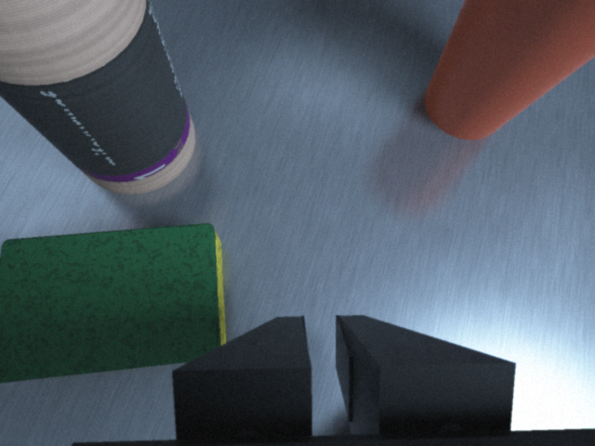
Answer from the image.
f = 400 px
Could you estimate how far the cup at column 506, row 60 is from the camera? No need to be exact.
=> 6 inches
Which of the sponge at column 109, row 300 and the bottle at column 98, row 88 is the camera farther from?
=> the sponge
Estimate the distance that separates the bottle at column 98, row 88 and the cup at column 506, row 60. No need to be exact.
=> 6 inches
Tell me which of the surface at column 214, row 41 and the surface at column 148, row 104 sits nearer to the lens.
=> the surface at column 148, row 104
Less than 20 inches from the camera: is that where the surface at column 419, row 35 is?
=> yes
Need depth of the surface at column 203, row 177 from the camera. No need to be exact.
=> 8 inches
